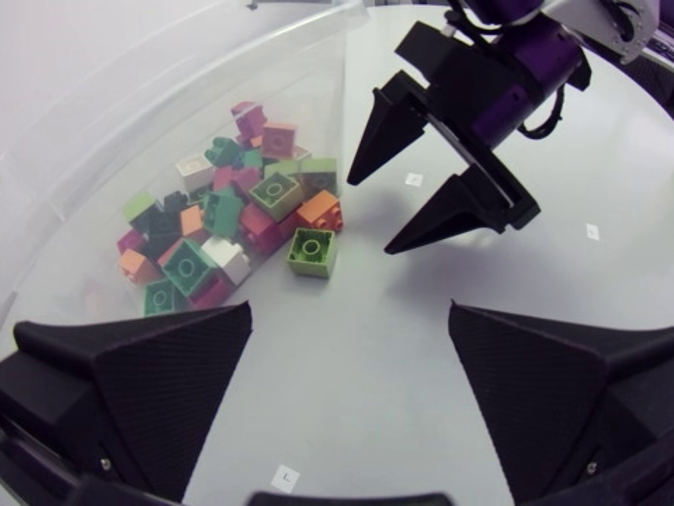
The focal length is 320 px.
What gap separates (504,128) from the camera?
164 mm

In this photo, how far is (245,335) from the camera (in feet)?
0.328

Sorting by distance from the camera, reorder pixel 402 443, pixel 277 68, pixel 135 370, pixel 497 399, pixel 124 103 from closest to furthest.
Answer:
pixel 135 370 → pixel 497 399 → pixel 277 68 → pixel 402 443 → pixel 124 103

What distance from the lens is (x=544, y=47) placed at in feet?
0.438

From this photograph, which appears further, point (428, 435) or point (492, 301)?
point (492, 301)

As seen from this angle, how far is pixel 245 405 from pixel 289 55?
0.763ft

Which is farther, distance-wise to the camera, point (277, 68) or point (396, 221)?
point (396, 221)

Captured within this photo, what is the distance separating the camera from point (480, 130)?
16.7 centimetres

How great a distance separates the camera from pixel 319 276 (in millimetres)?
253

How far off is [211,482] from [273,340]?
125 millimetres

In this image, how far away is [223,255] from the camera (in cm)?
22.1

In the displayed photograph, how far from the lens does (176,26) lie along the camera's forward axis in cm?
22.1

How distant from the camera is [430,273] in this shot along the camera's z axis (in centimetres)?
24.7

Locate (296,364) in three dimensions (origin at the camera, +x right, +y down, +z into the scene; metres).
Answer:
(-0.029, 0.081, 0.221)

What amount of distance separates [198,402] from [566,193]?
1.170 ft

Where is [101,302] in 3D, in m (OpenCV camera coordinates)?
(-0.128, 0.030, 0.137)

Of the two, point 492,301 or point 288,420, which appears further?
point 492,301

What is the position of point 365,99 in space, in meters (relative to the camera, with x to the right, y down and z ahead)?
(0.038, -0.206, 0.391)

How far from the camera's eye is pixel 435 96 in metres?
0.178

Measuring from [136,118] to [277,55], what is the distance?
0.084 meters

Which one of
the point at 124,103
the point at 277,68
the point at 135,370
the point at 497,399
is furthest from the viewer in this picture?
the point at 124,103

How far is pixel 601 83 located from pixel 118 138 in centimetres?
73.6

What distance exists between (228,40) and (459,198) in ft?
0.807
